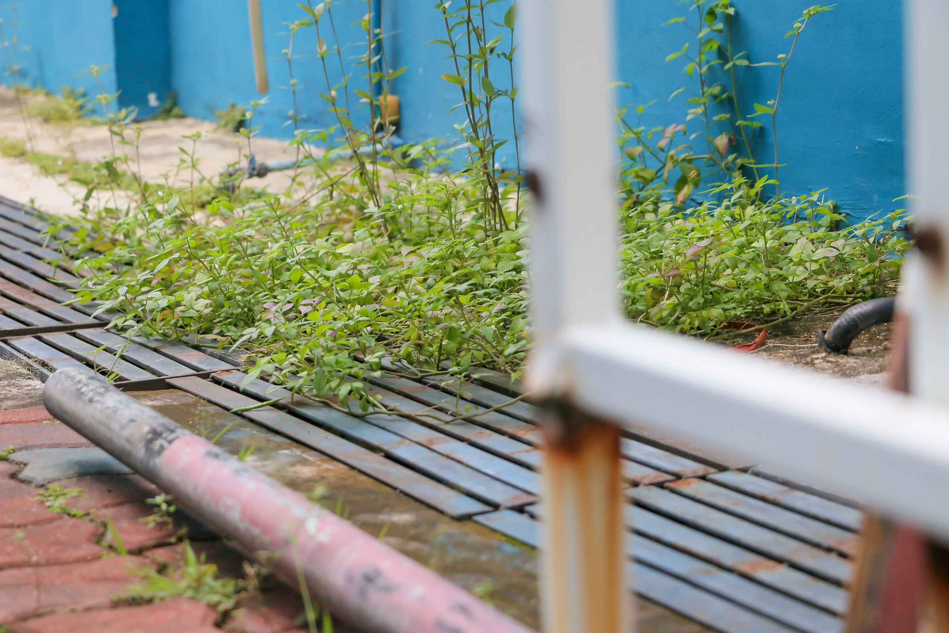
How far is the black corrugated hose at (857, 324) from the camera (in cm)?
259.4
